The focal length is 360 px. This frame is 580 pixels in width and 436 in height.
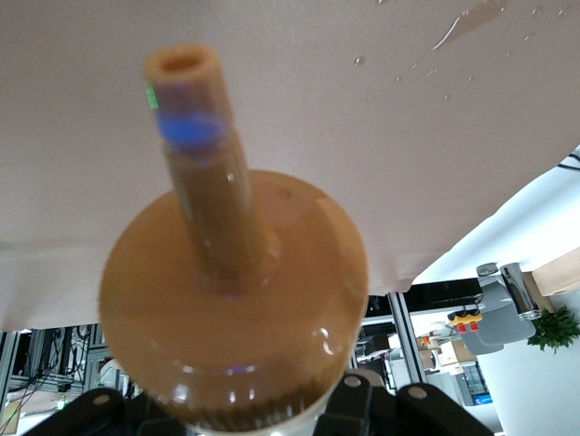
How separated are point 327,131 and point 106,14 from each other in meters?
0.259

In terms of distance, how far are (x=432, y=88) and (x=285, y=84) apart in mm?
172

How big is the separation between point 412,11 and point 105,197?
44.3 centimetres

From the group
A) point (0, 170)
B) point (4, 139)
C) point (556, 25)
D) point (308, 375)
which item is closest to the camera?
point (308, 375)

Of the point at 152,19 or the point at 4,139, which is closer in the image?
the point at 152,19

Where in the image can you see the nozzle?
[195,132]

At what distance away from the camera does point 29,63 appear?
0.317 metres

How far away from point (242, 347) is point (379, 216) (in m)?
0.620

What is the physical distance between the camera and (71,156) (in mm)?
427

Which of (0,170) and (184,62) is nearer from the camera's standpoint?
(184,62)

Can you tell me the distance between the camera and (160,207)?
4.75 inches

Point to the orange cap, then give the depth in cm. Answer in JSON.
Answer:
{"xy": [237, 309], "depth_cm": 9.7}

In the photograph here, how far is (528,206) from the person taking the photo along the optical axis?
0.766 metres

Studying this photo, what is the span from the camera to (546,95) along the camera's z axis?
0.442 metres

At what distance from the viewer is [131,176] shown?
474 millimetres

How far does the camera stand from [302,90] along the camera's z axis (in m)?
0.387

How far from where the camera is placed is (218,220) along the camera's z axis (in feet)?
0.336

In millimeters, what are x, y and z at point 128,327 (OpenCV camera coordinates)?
(-43, 29, 96)

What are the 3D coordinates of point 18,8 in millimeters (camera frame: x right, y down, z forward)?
(-208, -160, 277)
